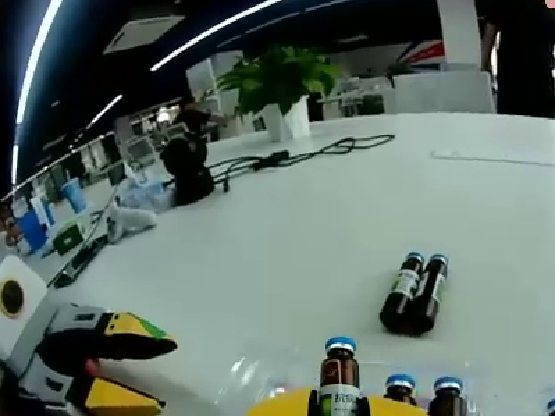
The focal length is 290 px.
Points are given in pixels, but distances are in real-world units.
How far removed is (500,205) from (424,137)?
1.249ft

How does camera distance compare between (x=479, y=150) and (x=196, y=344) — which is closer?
(x=196, y=344)

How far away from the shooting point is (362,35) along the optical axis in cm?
487.0

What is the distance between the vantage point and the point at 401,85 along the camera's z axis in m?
1.237

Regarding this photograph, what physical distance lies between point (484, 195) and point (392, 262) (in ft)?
0.562

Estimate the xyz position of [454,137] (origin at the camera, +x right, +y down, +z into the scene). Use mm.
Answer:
(382, -174, 558)

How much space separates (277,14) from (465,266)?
596.5 centimetres

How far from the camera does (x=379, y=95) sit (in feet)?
10.487

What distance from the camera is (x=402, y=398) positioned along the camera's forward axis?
0.332 feet

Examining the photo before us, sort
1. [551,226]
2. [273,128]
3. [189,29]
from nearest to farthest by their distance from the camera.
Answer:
[551,226], [273,128], [189,29]

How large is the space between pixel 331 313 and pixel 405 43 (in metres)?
6.061

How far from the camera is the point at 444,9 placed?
150.52 inches

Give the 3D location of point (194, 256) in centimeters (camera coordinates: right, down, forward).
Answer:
(-10.5, 5.6, 35.0)

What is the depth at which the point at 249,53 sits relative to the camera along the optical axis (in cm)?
554.4

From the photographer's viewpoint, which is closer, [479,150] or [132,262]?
[132,262]

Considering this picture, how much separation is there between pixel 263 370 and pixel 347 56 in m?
6.123

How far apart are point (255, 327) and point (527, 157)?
1.647 ft

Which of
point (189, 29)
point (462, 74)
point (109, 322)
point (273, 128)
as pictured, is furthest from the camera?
point (189, 29)

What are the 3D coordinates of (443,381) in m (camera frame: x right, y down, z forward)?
(0.074, 0.081, 0.103)

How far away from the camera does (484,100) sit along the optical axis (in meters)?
1.009

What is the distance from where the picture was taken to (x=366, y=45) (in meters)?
4.950

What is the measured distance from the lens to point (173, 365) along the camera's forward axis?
19.3 cm

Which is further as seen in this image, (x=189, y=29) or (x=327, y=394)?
(x=189, y=29)
